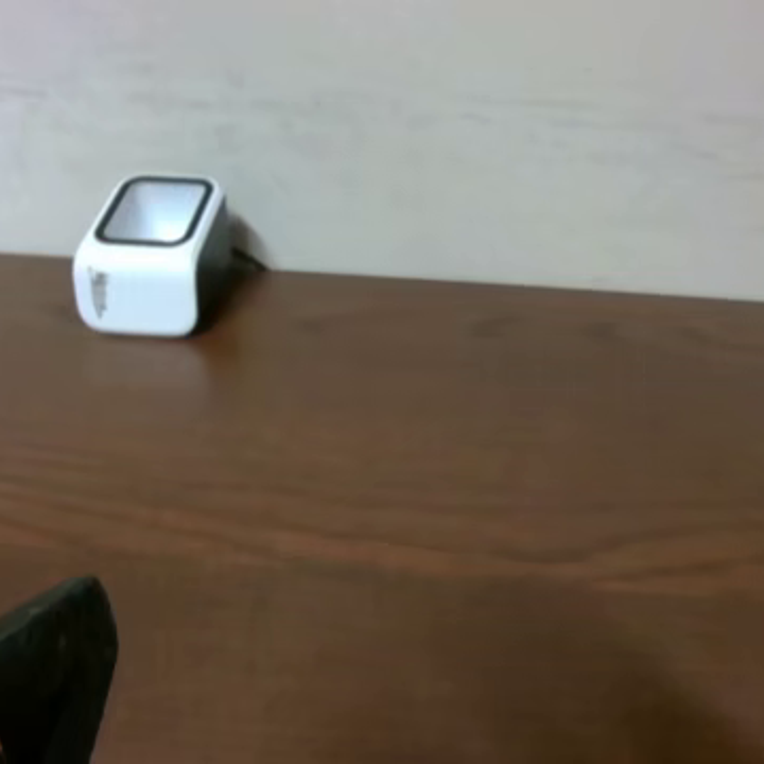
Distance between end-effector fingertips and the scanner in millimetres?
around 444 mm
